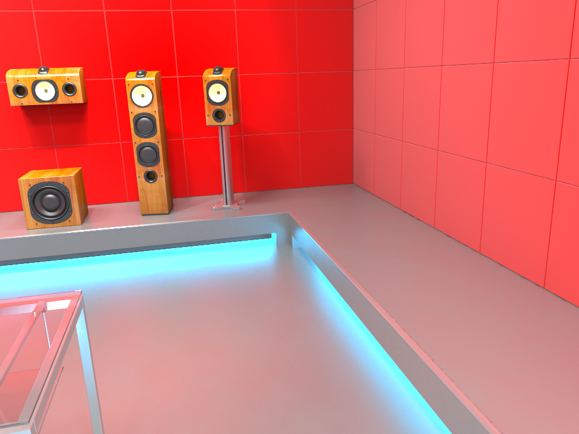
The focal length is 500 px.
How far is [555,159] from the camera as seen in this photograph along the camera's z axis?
2141 mm

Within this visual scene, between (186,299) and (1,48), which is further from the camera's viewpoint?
(1,48)

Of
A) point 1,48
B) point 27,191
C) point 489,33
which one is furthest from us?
point 1,48

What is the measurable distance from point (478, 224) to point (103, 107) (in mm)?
2942

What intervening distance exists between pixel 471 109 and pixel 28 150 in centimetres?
327

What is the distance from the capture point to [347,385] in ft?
6.69

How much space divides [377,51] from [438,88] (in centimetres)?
97

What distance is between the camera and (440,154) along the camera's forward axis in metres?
3.06

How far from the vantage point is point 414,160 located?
3406 mm

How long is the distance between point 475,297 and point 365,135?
2.27 meters

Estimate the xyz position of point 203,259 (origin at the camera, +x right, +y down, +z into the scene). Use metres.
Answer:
(-0.61, 0.30, 3.53)

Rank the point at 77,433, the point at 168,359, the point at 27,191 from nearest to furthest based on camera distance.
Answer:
the point at 77,433 → the point at 168,359 → the point at 27,191

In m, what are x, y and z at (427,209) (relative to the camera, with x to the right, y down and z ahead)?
(0.91, -0.05, 3.29)

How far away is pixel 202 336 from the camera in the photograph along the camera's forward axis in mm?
2470

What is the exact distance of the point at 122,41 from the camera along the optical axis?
12.7 ft

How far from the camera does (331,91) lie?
4367 millimetres

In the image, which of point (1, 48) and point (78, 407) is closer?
point (78, 407)

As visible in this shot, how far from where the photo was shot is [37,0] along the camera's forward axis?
3.69 metres

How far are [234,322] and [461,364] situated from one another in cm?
124

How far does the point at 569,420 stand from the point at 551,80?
1.39 meters

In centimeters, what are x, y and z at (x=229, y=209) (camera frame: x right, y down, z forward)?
(-46, -5, 385)

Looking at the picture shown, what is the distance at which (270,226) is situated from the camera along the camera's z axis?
3716 mm

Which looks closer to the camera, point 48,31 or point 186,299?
point 186,299
